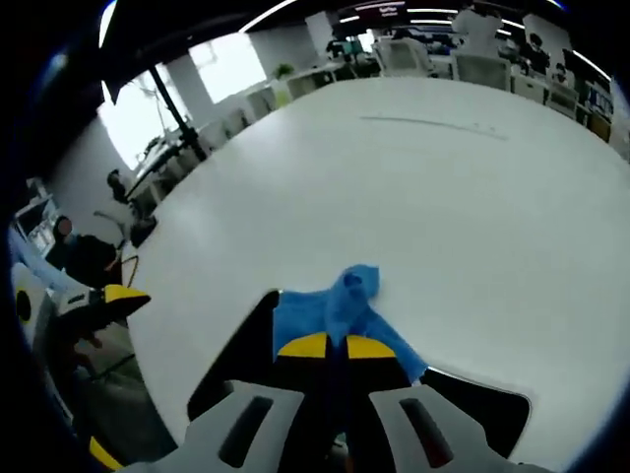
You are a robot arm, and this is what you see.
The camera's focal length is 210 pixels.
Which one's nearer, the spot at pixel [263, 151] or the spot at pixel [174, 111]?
the spot at pixel [263, 151]
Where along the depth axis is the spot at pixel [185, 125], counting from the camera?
approximately 62.9 cm
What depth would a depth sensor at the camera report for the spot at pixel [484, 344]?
approximately 9.7 cm
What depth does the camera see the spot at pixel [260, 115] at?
approximately 367.0 cm
